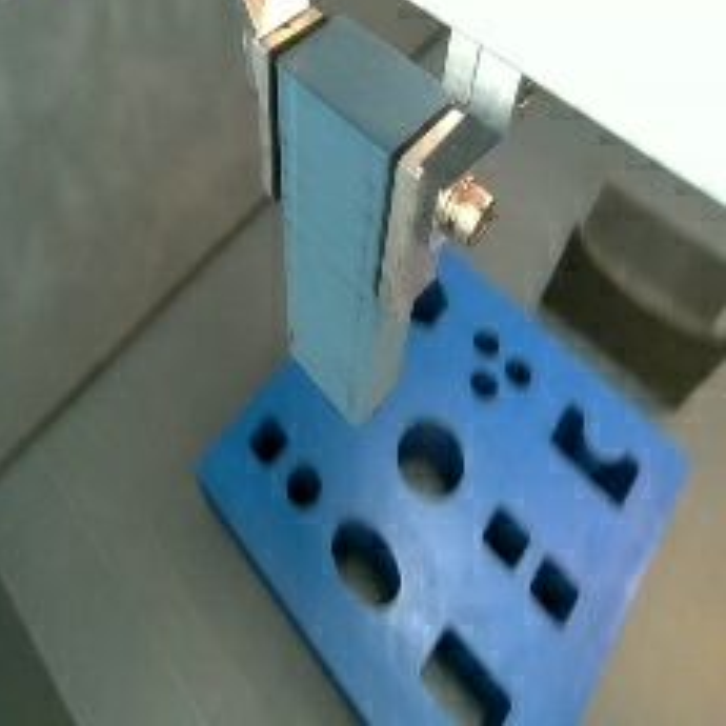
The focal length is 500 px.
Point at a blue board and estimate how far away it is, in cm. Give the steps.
Location: (503, 512)
Opposite edges: (324, 662), (585, 366)
Size in pixels = sqrt((585 - 324)^2 + (662 - 366)^2) = 395 px
True size: about 22.9 cm
Depth = focal length * true size / size in pixels = 500 * 22.9 / 395 = 29.0 cm
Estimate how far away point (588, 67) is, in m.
0.068
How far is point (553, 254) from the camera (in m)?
0.450
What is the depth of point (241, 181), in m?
0.461
